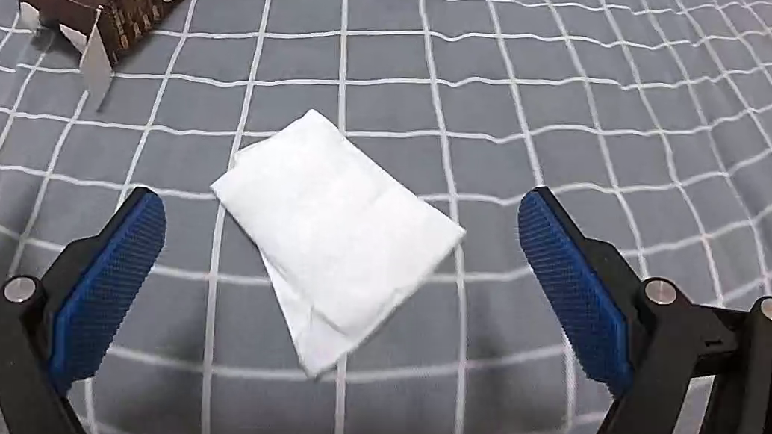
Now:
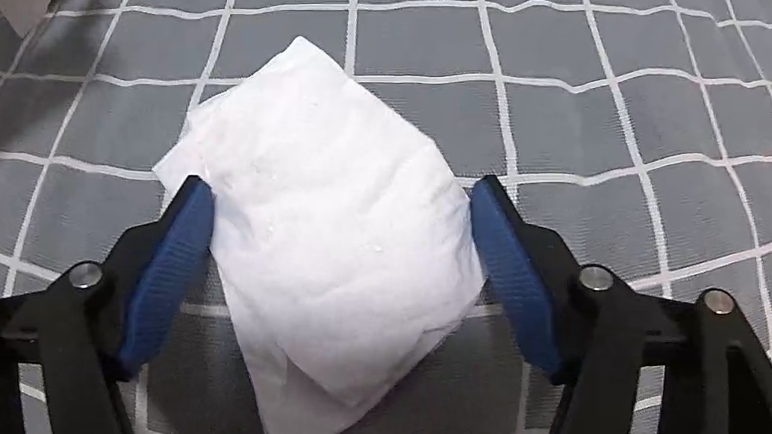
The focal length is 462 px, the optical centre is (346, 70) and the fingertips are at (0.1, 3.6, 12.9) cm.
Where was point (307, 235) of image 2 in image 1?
[321, 235]
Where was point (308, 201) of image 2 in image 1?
[322, 214]
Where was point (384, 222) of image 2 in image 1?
[373, 227]
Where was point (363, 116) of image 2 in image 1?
[357, 162]
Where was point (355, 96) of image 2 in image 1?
[350, 150]
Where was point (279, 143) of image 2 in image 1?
[301, 177]
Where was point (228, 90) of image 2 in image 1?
[261, 141]
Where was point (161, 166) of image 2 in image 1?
[215, 190]
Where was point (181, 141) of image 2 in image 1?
[226, 174]
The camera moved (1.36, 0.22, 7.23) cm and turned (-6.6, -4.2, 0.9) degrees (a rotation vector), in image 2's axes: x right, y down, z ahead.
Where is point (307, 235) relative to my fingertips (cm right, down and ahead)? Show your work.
Match in image 1: (321, 235)
Lens distortion: small
With the camera's turn undone = (321, 235) rotated by (6.6, 4.2, -0.9) degrees = (357, 177)
Disparity in y = 177 − 235 = -58 px
Pixels from centre = 177 − 70 = 107 px
Depth = (focal length × move down − pixels from centre × move ahead) / disparity = (462 × 0.22 − 107 × 7.23) / (-58) = (101.64 − 773.61) / (-58) = -671.97 / (-58) = 11.6 cm
Right of the camera ≈ -1.0 cm
Down from the camera ≈ 4.3 cm
Offset = (right, down, depth) − fingertips = (-1.0, 4.3, 11.6) − (0.1, 3.6, 12.9) = (-1.1, 0.7, -1.3) cm
Between the fingers? yes
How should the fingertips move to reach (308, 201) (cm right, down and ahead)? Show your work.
Match in image 1: (322, 214)
Lens distortion: small
With the camera's turn undone = (322, 214) rotated by (6.6, 4.2, -0.9) degrees = (358, 157)
Disparity in x = 358 − 308 = 50 px
Pixels from centre = 358 − 346 = 12 px
Depth = (focal length × move right − pixels from centre × move ahead) / disparity = (462 × 1.36 − 12 × 7.23) / 50 = (628.32 − 86.76) / 50 = 541.56 / 50 = 10.8 cm
Right of the camera = (x − centre x) × depth / focal length = (308 − 346) × 10.8 / 462 = -0.9 cm
Down from the camera = (y − centre y) × depth / focal length = (201 − 70) × 10.8 / 462 = 3.1 cm
Offset = (right, down, depth) − fingertips = (-0.9, 3.1, 10.8) − (0.1, 3.6, 12.9) = (-1.0, -0.5, -2.1) cm
Between the fingers? maybe
